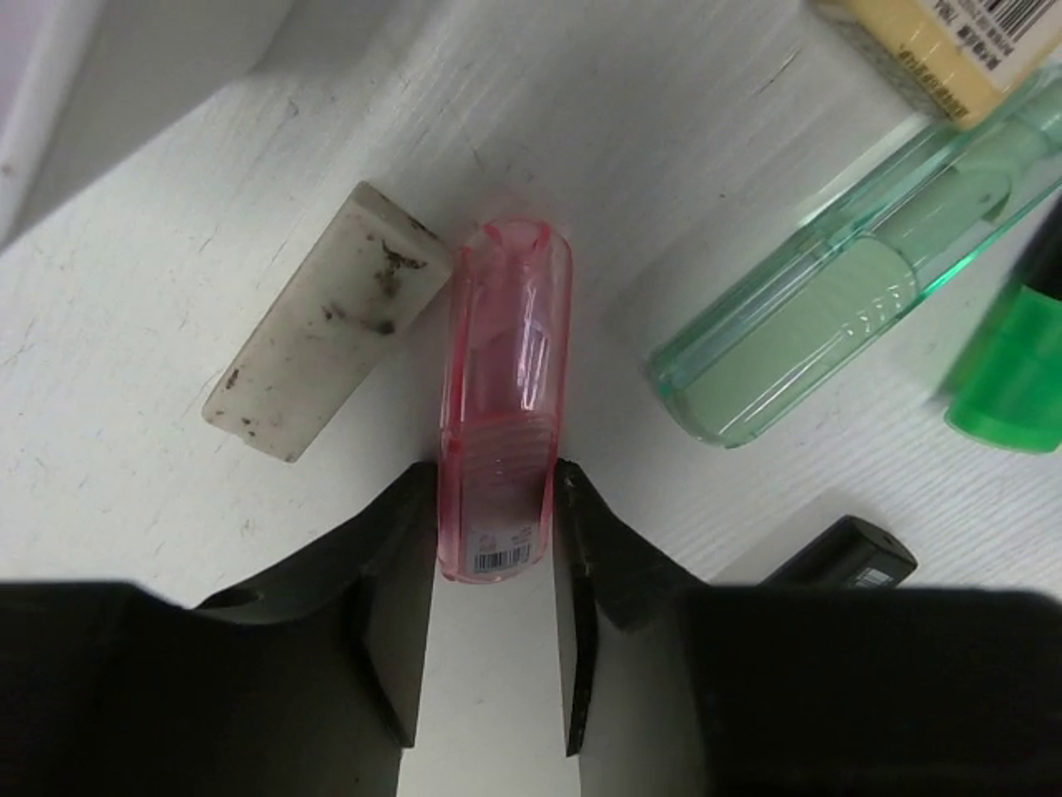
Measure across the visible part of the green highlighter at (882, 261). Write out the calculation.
Physical span ≈ 2.4 cm
Endpoints: (835, 203), (917, 303)
Apparent span = √((917 - 835)² + (303 - 203)²) = 129 px
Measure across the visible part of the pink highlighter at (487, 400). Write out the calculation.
Physical span ≈ 2.4 cm
Endpoints: (443, 397), (562, 406)
Apparent span = √((562 - 443)² + (406 - 397)²) = 119 px
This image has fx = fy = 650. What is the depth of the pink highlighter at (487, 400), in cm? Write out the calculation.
Distance from the camera = focal length × physical span / apparent span = 650 × 2.4 / 119 = 13.1 cm
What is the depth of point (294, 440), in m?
0.128
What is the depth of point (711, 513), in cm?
16.3
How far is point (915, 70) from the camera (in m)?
0.096
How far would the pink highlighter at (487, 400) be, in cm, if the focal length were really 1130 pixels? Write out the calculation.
Distance from the camera = focal length × physical span / apparent span = 1130 × 2.4 / 119 = 22.8 cm
